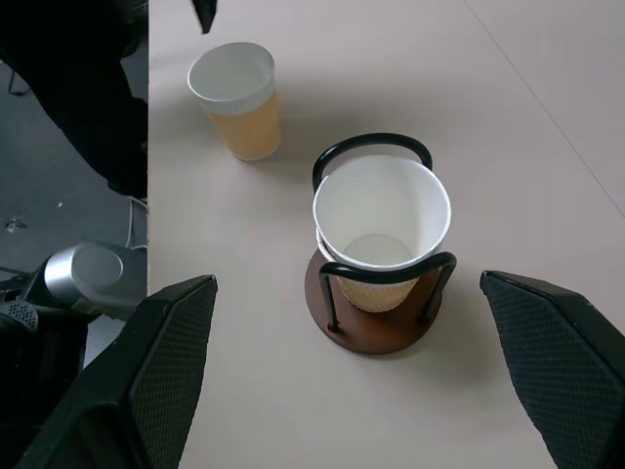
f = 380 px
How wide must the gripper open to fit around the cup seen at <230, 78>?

2.6 in

